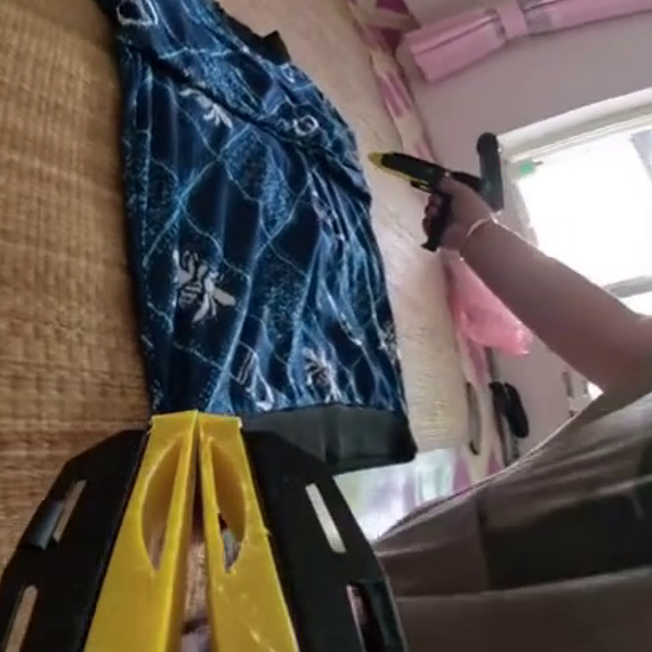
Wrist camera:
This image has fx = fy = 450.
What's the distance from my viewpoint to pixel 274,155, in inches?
About 20.0 inches
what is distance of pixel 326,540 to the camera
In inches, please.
About 3.2 inches
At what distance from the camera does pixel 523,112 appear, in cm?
About 175.2 centimeters
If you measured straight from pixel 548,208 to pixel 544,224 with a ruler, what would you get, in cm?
About 7.0 centimeters
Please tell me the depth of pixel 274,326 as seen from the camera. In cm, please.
About 40.0 centimeters
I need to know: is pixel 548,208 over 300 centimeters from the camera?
No
